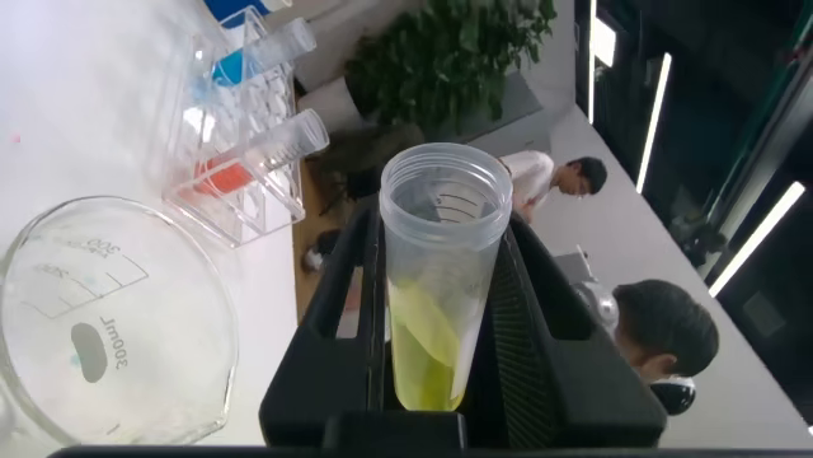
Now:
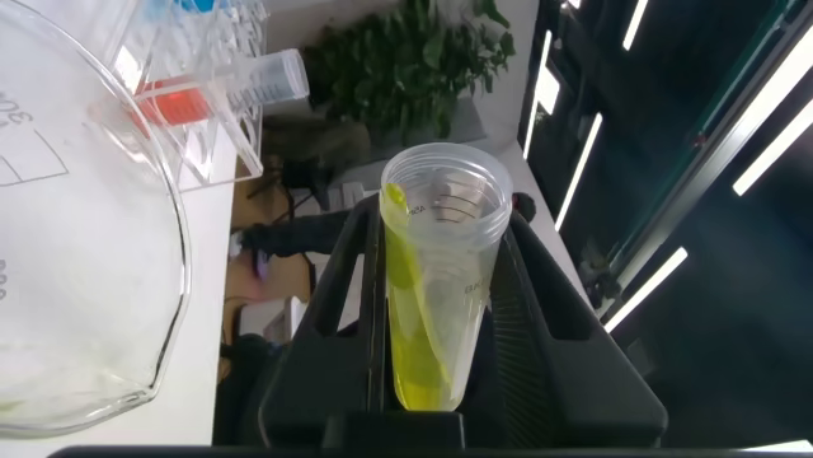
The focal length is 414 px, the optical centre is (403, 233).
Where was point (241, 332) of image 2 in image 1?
hidden
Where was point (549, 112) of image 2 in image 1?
[609, 65]
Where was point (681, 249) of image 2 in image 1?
[795, 184]
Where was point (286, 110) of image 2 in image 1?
[342, 125]
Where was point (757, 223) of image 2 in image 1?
out of view
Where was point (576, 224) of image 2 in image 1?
[660, 178]
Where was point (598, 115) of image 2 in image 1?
[666, 54]
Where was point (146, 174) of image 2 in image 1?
[215, 238]
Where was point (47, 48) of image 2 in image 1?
[125, 161]
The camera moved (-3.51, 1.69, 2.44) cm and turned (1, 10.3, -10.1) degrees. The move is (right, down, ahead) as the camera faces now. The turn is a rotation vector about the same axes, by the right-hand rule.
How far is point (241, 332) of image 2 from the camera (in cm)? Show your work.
Match in image 1: hidden, so can't triangulate
Depth ≈ 190.1 cm
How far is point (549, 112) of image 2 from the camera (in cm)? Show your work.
Match in image 1: (609, 65)
Lens distortion: small
Corrected for the turn = (609, 65) rotated by (-1, -10.3, 10.1) degrees = (545, 115)
Disparity in x = 545 - 549 = -4 px, too small to triangulate
Depth ≈ 510.8 cm
